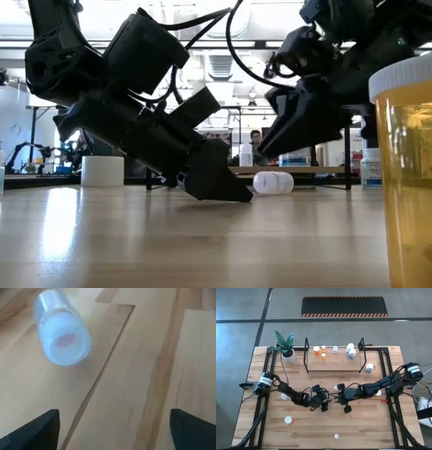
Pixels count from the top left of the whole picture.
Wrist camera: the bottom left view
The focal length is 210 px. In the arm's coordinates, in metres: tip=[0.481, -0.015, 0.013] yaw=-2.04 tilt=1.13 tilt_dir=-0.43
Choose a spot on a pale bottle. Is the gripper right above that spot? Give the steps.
Pale bottle: pixel (60, 327)
Going straight down, the gripper lands at: (115, 421)
Offset right in the picture ≈ -0.030 m
Offset up in the picture ≈ 0.052 m
Picture right, in the arm's axes = (cos(yaw), sin(yaw)) = (cos(-2.04), sin(-2.04)) = (-0.452, -0.892)
Picture up, in the arm's axes = (-sin(yaw), cos(yaw)) = (0.892, -0.452)
Move = offset right * picture right + offset up * picture up = -0.030 * (-0.452, -0.892) + 0.052 * (0.892, -0.452) = (0.060, 0.003) m
Target = tip + move = (0.481, -0.015) + (0.060, 0.003) = (0.541, -0.012) m
Distance to move = sqrt(0.060^2 + 0.003^2) = 0.060 m
Lined up (within 0.02 m)? 0.060 >= 0.02, so no
